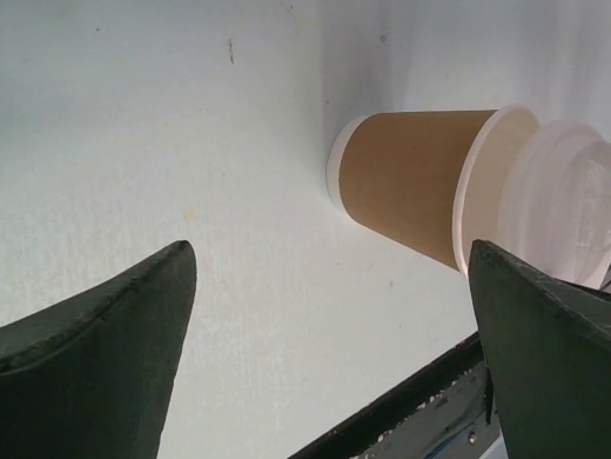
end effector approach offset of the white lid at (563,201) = 4.9 cm
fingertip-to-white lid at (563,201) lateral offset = Right: 9.7 cm
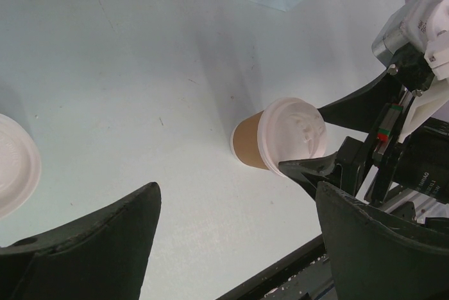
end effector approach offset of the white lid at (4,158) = 6.1 cm
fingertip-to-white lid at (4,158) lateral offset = Left: 19.5 cm
